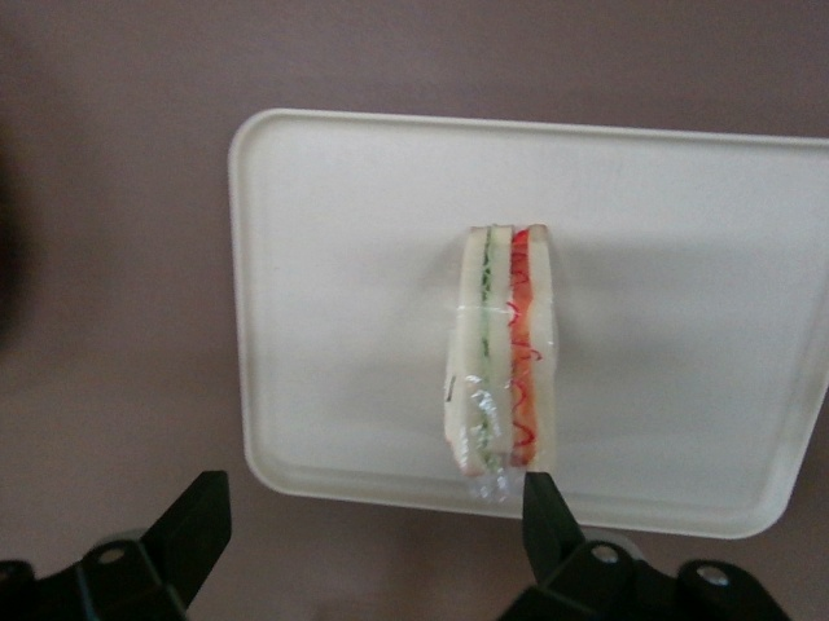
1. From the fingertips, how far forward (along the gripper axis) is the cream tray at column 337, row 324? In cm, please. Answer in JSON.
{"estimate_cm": 18.0}
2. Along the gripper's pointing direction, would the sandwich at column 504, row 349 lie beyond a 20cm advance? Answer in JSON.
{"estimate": false}
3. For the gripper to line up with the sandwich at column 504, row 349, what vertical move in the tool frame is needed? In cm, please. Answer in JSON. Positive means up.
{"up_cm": 2.2}
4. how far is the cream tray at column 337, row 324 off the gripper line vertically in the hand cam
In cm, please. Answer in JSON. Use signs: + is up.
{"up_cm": 1.8}
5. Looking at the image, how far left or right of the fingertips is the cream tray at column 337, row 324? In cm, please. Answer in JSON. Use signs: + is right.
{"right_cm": -4.1}
